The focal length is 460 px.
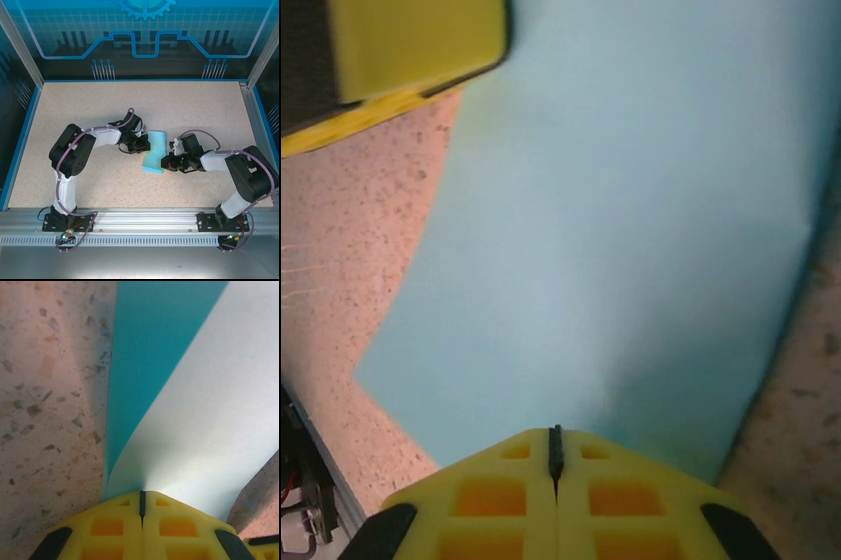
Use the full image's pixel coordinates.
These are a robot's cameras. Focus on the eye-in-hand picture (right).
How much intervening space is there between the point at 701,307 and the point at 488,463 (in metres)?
0.04

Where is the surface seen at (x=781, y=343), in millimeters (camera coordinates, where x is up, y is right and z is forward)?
(-10, 34, 70)

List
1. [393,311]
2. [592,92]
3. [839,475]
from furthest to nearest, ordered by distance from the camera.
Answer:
[393,311]
[592,92]
[839,475]

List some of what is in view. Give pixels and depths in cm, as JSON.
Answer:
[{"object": "sheet", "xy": [643, 233], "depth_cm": 8.6}]

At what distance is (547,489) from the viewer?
2.61 inches

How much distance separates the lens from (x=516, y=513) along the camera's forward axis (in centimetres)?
7.0

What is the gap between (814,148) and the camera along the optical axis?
62 mm

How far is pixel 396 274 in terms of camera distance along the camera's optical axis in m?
0.18

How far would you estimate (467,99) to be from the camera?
12.2cm

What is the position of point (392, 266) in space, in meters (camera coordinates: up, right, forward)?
(0.005, -0.068, 0.182)

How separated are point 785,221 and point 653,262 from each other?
25 mm

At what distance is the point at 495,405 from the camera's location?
0.456 ft

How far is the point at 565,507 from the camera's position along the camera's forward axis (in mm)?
62

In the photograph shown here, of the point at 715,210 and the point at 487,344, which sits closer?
the point at 715,210

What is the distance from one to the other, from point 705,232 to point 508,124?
0.06 metres

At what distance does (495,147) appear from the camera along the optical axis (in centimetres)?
11.6

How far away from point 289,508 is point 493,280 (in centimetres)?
42.6

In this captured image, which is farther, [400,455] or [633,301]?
[400,455]
